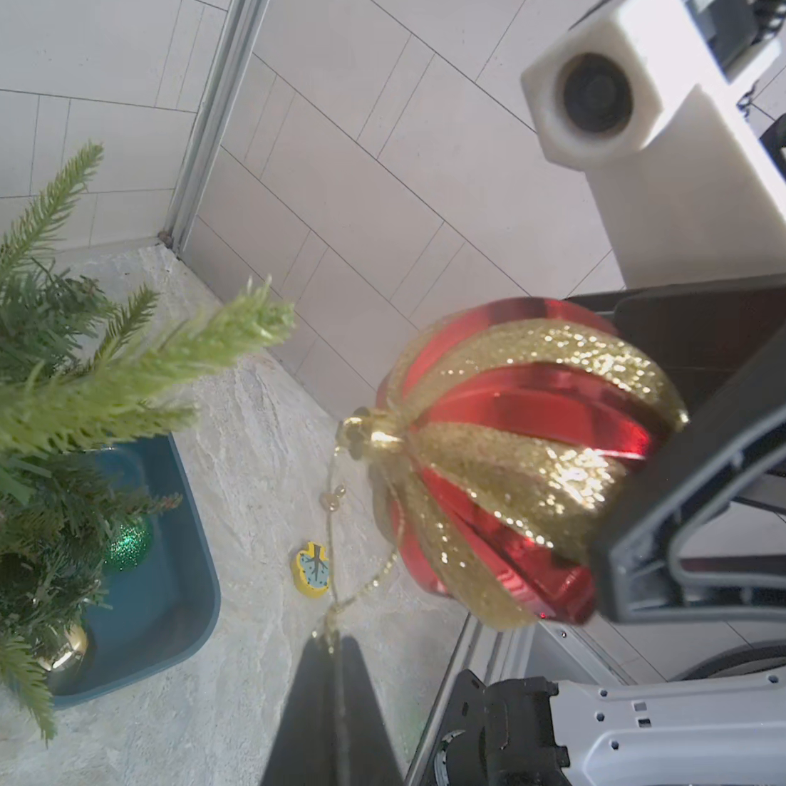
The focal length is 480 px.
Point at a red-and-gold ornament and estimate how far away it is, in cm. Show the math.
Position in the image: (515, 419)
Endpoints: (430, 591), (574, 304)
Apparent size = √((574 - 430)² + (591 - 304)²) = 321 px
Actual size ≈ 7.3 cm
Depth = focal length × actual size / apparent size = 480 × 7.3 / 321 = 10.9 cm
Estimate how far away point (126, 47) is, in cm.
55.8
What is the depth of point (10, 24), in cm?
45.8
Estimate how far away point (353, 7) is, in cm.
58.4
